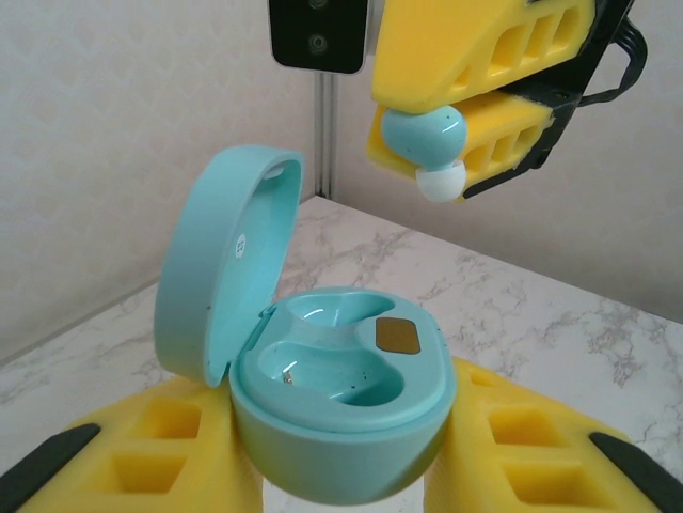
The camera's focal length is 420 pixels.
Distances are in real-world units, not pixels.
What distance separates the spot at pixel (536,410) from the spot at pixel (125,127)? I'd say 23.4 in.
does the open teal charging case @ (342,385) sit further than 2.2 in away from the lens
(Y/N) Y
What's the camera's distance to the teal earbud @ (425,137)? 3.7 in or so.
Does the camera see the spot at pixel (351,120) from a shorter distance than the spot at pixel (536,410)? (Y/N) N
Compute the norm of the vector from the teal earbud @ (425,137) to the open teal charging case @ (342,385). ~2.3 in
